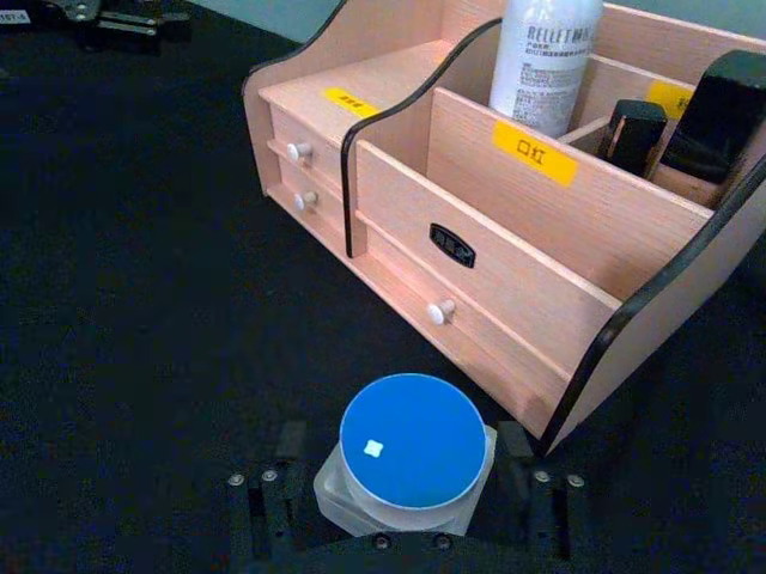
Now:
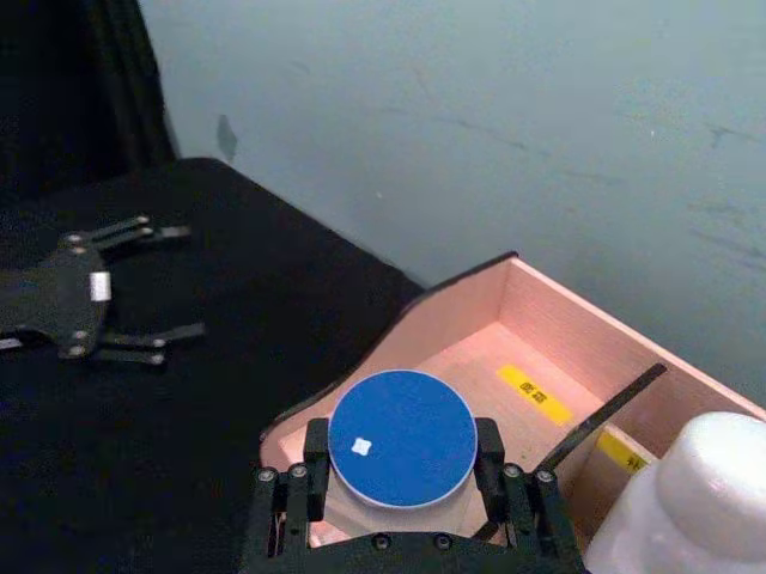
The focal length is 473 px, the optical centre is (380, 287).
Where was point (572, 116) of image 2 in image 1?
out of view
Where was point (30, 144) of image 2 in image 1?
out of view
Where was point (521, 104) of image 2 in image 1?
out of view
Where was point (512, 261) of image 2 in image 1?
out of view
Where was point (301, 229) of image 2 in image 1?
[270, 42]
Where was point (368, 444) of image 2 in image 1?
moved
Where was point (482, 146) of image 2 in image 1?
out of view
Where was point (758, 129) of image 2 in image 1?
out of view
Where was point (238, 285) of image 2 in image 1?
[215, 76]
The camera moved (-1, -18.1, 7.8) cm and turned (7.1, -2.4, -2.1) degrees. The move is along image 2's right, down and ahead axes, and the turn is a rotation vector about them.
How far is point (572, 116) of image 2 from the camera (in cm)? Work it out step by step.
In image 1: out of view, so can't triangulate
Depth ≈ 30.9 cm
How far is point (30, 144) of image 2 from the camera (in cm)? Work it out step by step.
In image 1: out of view, so can't triangulate
Depth ≈ 75.5 cm
